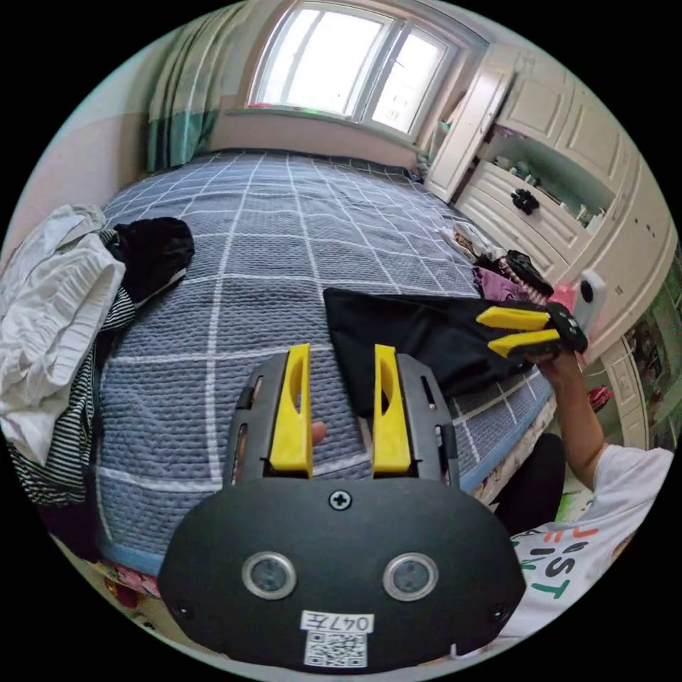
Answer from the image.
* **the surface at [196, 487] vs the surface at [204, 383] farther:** The surface at [204, 383].
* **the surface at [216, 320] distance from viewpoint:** 26.8 cm.
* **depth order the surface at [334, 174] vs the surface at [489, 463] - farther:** The surface at [334, 174].
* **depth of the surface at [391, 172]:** 145.4 cm.
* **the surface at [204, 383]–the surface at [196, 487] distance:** 12.5 cm.
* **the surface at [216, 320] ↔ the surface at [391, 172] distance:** 211.1 cm.
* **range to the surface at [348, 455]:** 22.4 cm.
